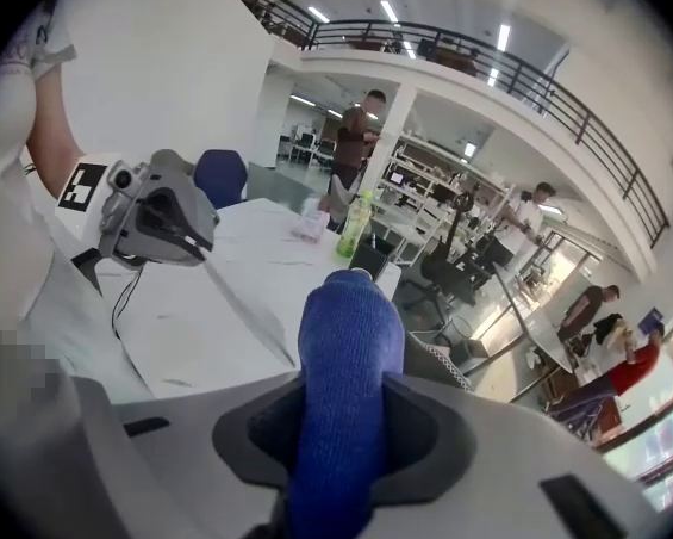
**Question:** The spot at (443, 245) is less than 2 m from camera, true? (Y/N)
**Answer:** Y

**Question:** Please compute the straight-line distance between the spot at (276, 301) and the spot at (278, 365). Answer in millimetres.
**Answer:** 150 mm

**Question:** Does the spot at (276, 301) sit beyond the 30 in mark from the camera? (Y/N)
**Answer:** N

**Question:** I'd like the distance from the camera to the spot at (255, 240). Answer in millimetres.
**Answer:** 545 mm

